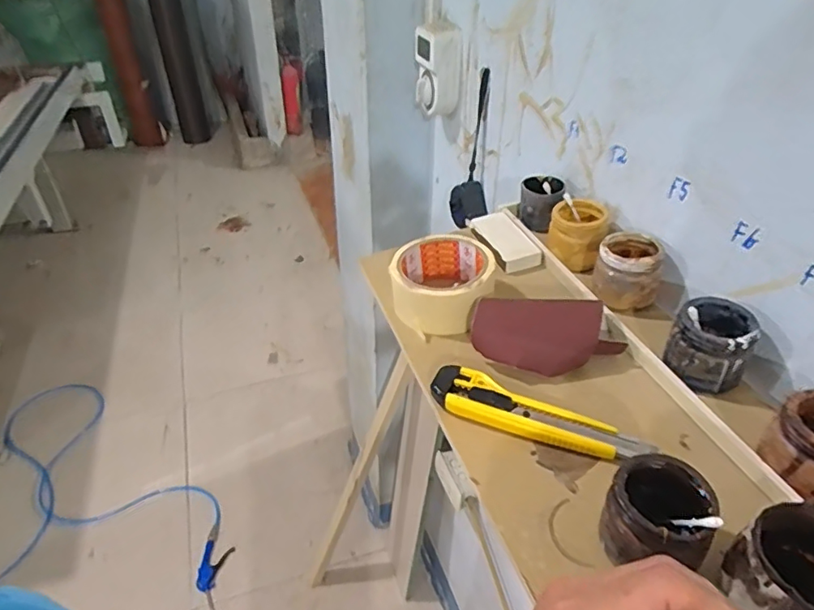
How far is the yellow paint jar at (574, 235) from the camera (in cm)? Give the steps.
Edge pixels: (578, 198), (578, 272)
Actual size parallel to the image plane ≈ 7.6 cm
Apparent size = 272 − 198 = 74 px
Focal length ≈ 540 px
Distance = focal length × actual size ÷ apparent size = 540 × 7.6 ÷ 74 = 55.5 cm
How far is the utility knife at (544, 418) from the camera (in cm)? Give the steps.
Edge pixels: (442, 365), (653, 453)
Actual size parallel to the image plane ≈ 16.9 cm
Apparent size = √((653 − 442)² + (453 − 365)²) = 229 px
Distance = focal length × actual size ÷ apparent size = 540 × 16.9 ÷ 229 = 39.9 cm
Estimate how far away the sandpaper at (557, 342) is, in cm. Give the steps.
Edge pixels: (470, 341), (626, 344)
Actual size parallel to the image plane ≈ 12.9 cm
Apparent size = √((626 − 470)² + (344 − 341)²) = 156 px
Distance = focal length × actual size ÷ apparent size = 540 × 12.9 ÷ 156 = 44.7 cm
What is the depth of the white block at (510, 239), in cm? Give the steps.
Edge pixels: (485, 215), (530, 269)
Actual size parallel to the image plane ≈ 7.6 cm
Apparent size = √((530 − 485)² + (269 − 215)²) = 70 px
Distance = focal length × actual size ÷ apparent size = 540 × 7.6 ÷ 70 = 58.6 cm
